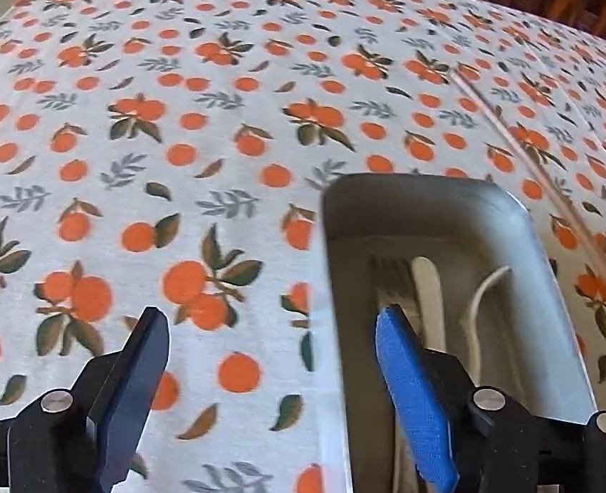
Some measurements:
**Question:** Going by depth from the camera, is the surface at <81, 133> the nearer one relative to the white knife at <429, 291>? Reply YES or NO.
**Answer:** NO.

**Question:** Going by depth from the camera, is the surface at <379, 127> the nearer one relative to the metal tray at <553, 298>? Reply YES or NO.
**Answer:** NO.

**Question:** Going by depth from the camera, is the white plastic fork at <472, 323> the nearer one relative to the surface at <550, 459>? Reply YES or NO.
**Answer:** NO.

**Question:** Going by depth from the camera, is the surface at <45, 374> the nearer one relative to the surface at <599, 377>? Reply YES or NO.
**Answer:** YES.

**Question:** Looking at this photo, what's the depth of the metal fork at <393, 291>? A rough figure will do.
**Answer:** Approximately 245 millimeters.

**Question:** Tell me the distance between the camera and the surface at <160, 249>. A rough figure will do.
**Answer:** Approximately 243 millimeters.

**Question:** Find the depth of the surface at <310, 277>. A rough figure will do.
**Answer:** Approximately 246 millimeters.

